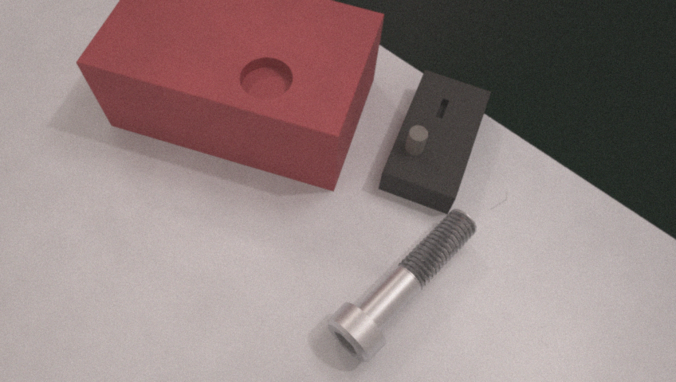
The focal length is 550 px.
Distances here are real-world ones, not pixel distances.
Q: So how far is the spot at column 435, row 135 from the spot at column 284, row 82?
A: 10.2 centimeters
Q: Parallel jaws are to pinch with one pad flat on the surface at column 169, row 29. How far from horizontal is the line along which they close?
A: 90 deg
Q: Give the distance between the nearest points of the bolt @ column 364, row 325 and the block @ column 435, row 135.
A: 0.5 centimeters
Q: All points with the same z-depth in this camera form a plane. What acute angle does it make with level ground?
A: 28 deg
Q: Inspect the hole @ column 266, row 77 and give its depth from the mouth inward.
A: 0.9 centimeters
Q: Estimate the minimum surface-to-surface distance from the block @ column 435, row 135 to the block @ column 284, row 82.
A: 2.7 centimeters
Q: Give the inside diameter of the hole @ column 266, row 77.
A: 3.0 centimeters
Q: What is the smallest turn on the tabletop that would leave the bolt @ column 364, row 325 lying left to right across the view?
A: 46 deg
